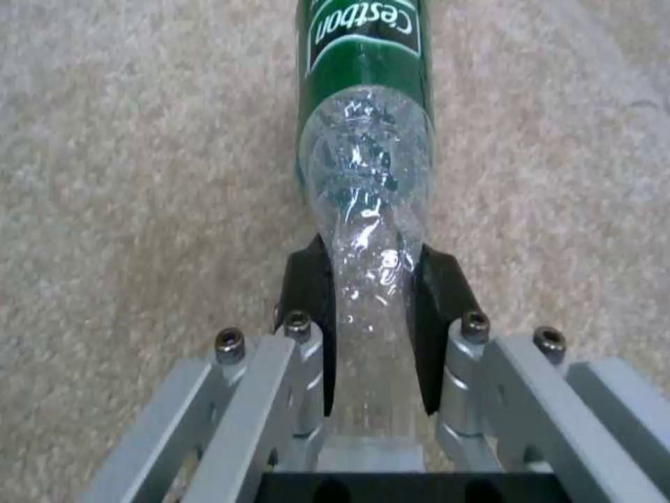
Input: Is the spot at pixel (55,443) nearer to the camera than the spot at pixel (82,31), or the other way round?
Output: The spot at pixel (55,443).
Input: what is distance of the spot at pixel (287,170) to the camera
Output: About 6.4 inches.
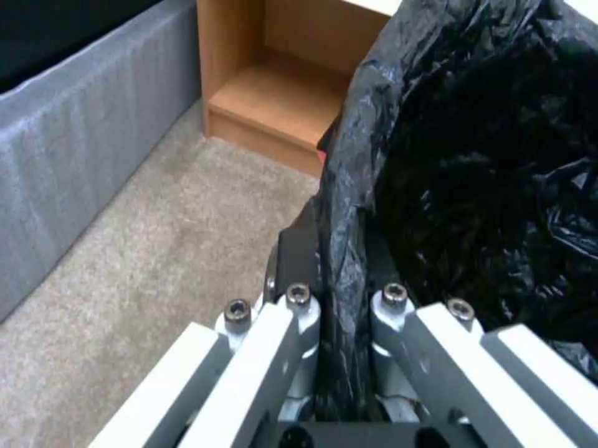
Input: Is the spot at pixel (63,427) nearer to the camera than the bag near (349,249), or the other way round?
Output: The bag near (349,249).
Input: what is distance of the spot at pixel (194,193) to the camera
Output: About 23.0 inches.
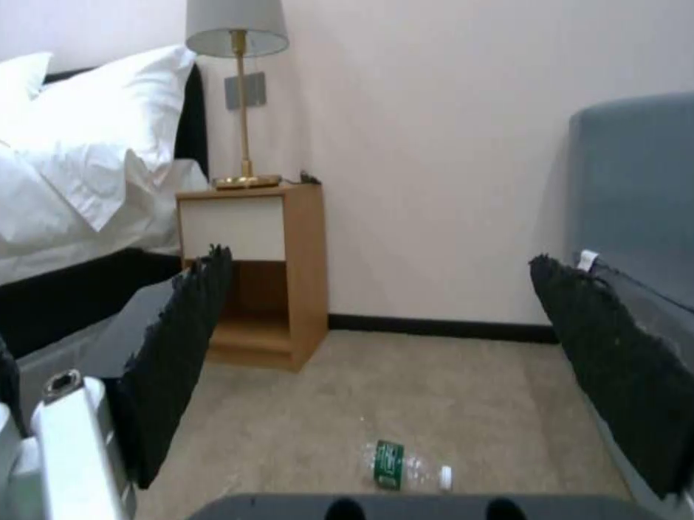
Input: Is the bottle near (399,465) nearer to the camera than the spot at pixel (39,156), or the other way round?
Output: The bottle near (399,465).
Input: what is distance of the spot at pixel (232,200) to the camera
Output: About 43.1 inches.
